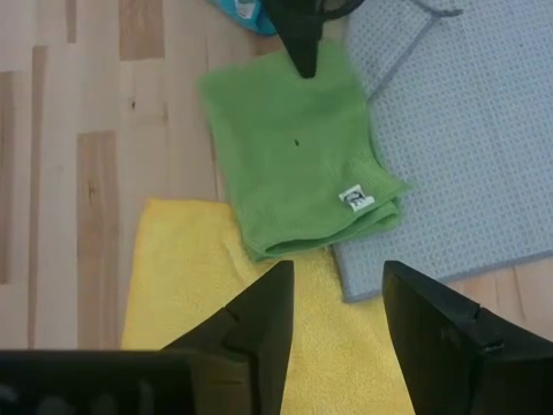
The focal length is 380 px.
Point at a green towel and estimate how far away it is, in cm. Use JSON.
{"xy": [313, 190], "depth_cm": 32.4}
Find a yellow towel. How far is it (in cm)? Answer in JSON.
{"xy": [192, 266], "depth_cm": 33.9}
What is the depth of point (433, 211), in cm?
35.8
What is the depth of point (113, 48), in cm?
38.1
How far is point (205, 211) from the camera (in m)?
0.35
